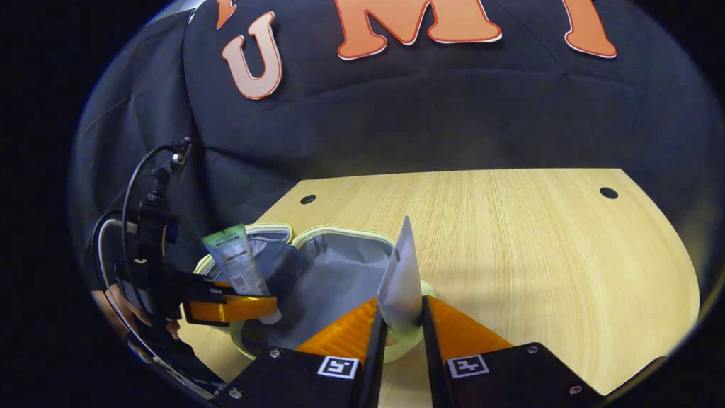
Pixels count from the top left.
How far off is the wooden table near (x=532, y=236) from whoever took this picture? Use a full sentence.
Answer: Measured from the camera, the wooden table near (x=532, y=236) is 32.8 cm away.
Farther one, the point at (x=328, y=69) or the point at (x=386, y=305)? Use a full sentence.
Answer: Of the point at (x=328, y=69) and the point at (x=386, y=305), the more remote from the camera is the point at (x=328, y=69).
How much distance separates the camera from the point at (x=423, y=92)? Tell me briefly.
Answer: The point at (x=423, y=92) sits 43.5 cm from the camera.
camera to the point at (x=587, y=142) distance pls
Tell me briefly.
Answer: The depth of the point at (x=587, y=142) is 33.6 cm.
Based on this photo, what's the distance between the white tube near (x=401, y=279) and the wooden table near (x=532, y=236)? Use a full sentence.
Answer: The vector from the white tube near (x=401, y=279) to the wooden table near (x=532, y=236) has a length of 35.8 cm.
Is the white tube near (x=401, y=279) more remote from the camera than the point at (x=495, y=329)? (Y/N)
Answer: N
